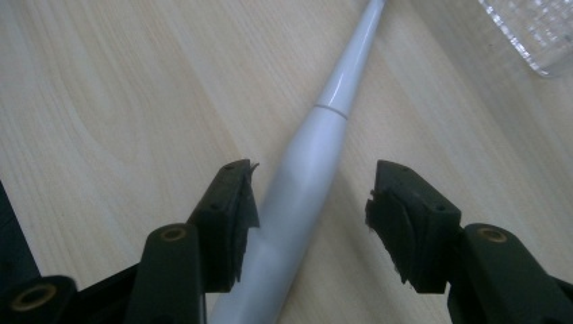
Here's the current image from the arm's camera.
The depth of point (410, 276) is 2.8 in.
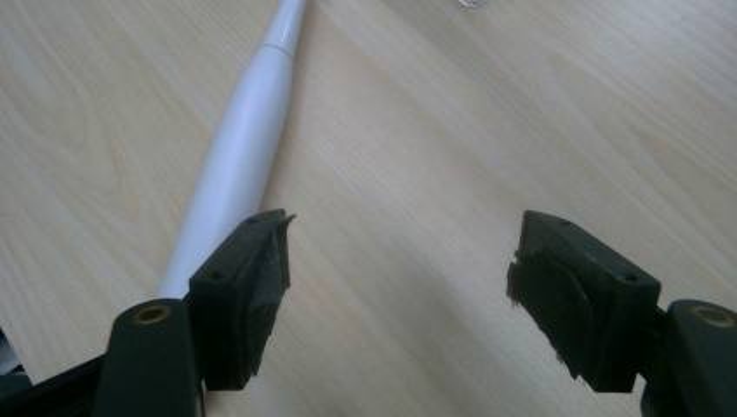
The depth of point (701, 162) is 6.5 in.
